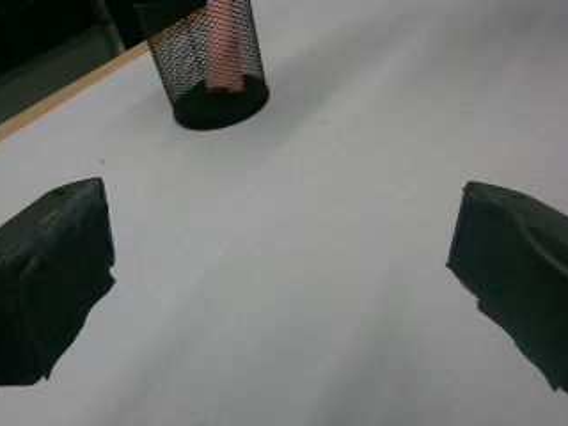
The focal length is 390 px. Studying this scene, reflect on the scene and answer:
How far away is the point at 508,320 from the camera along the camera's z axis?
3.17 inches

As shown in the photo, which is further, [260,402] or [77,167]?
[77,167]

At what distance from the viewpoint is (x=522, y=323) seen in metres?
0.077

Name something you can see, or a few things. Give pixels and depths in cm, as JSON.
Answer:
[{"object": "cup", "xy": [206, 61], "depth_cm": 27.5}, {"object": "pink handle", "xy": [224, 45], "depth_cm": 27.0}]

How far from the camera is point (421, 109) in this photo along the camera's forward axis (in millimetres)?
276

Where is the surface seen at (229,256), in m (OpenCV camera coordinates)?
(-0.029, 0.023, 0.202)

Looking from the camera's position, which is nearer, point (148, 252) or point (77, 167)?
point (148, 252)

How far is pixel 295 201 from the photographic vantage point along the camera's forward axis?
0.226 meters

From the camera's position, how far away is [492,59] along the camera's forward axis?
0.313 m

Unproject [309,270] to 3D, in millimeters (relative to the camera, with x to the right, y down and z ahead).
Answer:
(12, 28, 188)

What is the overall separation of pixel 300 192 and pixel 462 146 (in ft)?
0.332

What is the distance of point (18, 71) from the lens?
144.8 cm

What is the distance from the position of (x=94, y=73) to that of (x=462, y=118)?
1.446 ft

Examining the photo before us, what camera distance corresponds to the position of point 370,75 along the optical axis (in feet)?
1.062

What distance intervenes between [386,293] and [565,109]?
182mm

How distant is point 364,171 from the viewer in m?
0.237

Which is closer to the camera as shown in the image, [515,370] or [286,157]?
[515,370]

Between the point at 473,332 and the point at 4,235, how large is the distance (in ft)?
0.519
